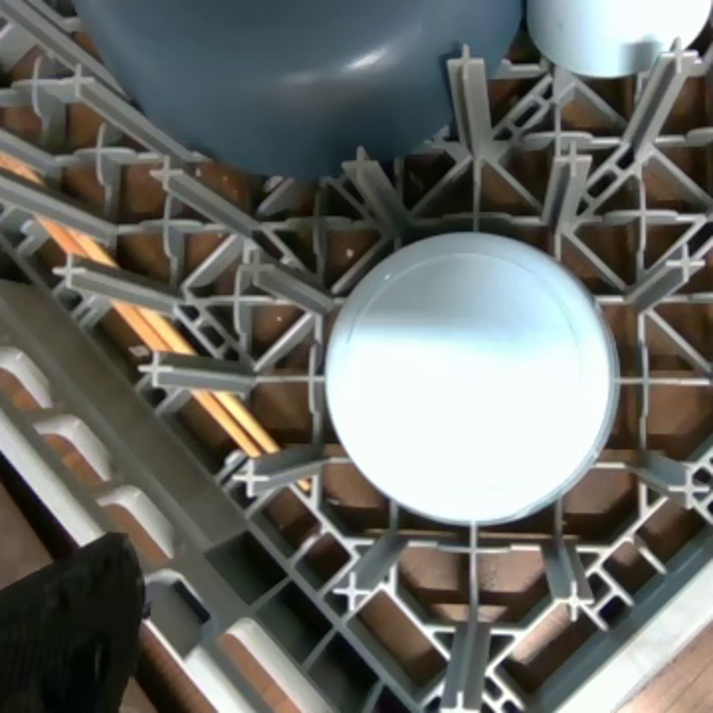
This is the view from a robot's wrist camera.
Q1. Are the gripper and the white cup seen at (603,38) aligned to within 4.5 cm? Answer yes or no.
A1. No

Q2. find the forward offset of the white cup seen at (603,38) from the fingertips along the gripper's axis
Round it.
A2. 8 in

